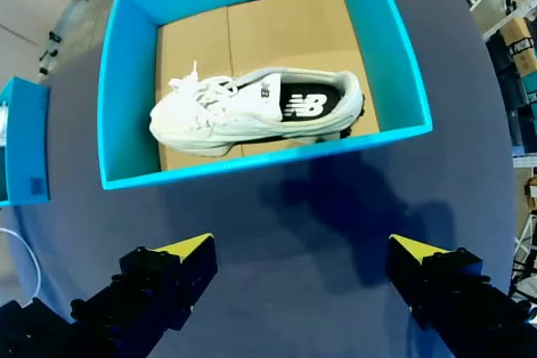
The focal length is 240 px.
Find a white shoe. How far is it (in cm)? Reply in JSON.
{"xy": [253, 113], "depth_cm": 24.4}
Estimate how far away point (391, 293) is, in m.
0.343
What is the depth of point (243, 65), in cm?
35.6
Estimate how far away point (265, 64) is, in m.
0.357
